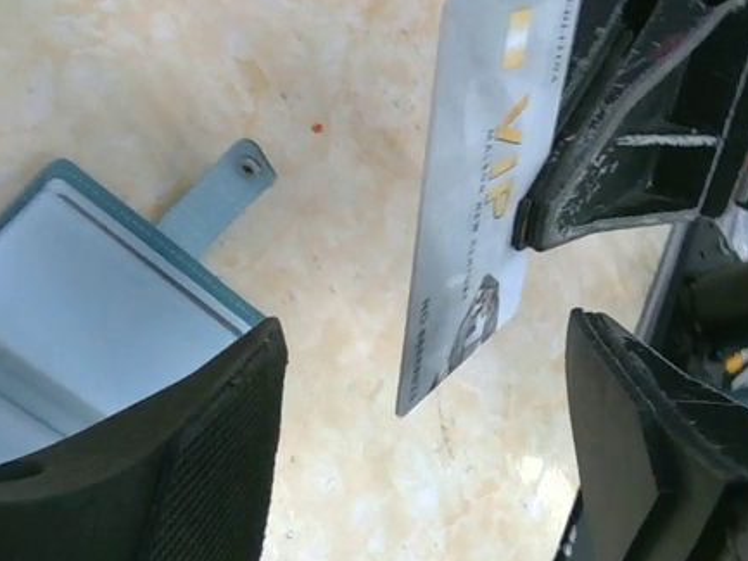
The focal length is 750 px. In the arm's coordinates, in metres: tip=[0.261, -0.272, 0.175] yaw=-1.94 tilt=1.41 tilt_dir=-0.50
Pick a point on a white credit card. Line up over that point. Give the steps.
White credit card: at (508, 19)
Spot straight below the gripper: (437, 331)
Gap right in the picture ≈ -0.018 m (as if seen from straight overhead; perspective puts the point's pixel right of the landing spot)
Gap up in the picture ≈ 0.043 m
Picture right, in the arm's axes = (cos(yaw), sin(yaw)) = (cos(-1.94), sin(-1.94)) = (-0.361, -0.933)
Picture up, in the arm's axes = (-sin(yaw), cos(yaw)) = (0.933, -0.361)
Move = gap right * picture right + gap up * picture up = -0.018 * (-0.361, -0.933) + 0.043 * (0.933, -0.361) = (0.047, 0.001) m
New position = tip + move = (0.261, -0.272) + (0.047, 0.001) = (0.308, -0.271) m
Length of the move = sqrt(0.047^2 + 0.001^2) = 0.047 m
Already lined up (within 0.02 m)? 0.047 >= 0.02, so no
